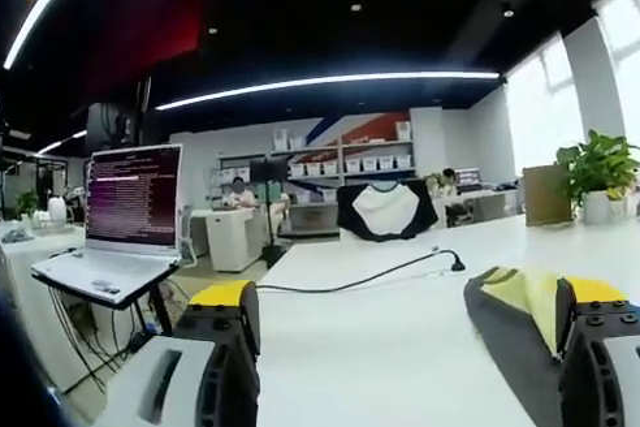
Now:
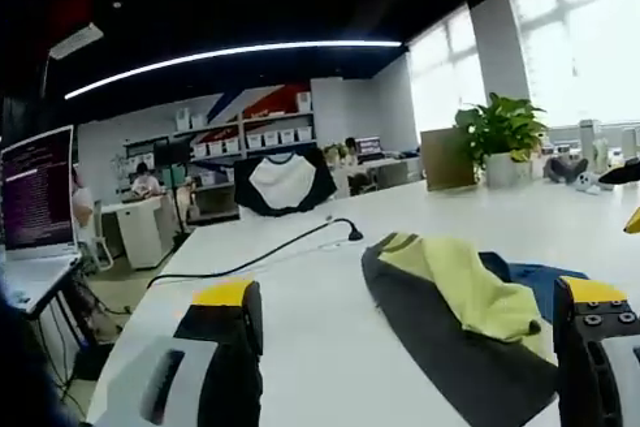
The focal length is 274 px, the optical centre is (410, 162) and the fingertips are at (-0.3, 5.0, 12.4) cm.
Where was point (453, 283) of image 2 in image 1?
[548, 315]
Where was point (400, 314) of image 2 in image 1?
[498, 342]
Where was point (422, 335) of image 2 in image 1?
[517, 362]
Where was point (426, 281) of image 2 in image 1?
[524, 313]
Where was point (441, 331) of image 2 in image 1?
[535, 360]
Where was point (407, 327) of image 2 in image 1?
[504, 355]
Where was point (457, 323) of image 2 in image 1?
[548, 353]
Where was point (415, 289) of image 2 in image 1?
[513, 320]
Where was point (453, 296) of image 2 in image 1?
[547, 327]
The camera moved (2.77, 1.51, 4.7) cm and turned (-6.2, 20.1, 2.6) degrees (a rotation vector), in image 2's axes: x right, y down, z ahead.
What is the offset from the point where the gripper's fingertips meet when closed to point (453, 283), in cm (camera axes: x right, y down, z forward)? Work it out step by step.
Match in image 1: (548, 315)
Lens distortion: too large to triangulate
Depth ~ 33.1 cm
Right of the camera ~ 5.7 cm
Down from the camera ~ 15.8 cm
Offset = (right, down, depth) - fingertips = (5.7, 15.8, 33.1) - (-0.3, 5.0, 12.4) = (6.0, 10.8, 20.7) cm
Is that point where the fingertips would close? no
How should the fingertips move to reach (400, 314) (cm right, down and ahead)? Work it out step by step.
Match in image 1: (498, 342)
Lens distortion: too large to triangulate
Depth ~ 30.6 cm
Right of the camera ~ -1.3 cm
Down from the camera ~ 19.1 cm
Offset = (right, down, depth) - fingertips = (-1.3, 19.1, 30.6) - (-0.3, 5.0, 12.4) = (-1.0, 14.1, 18.2) cm
Is that point where the fingertips would close? no
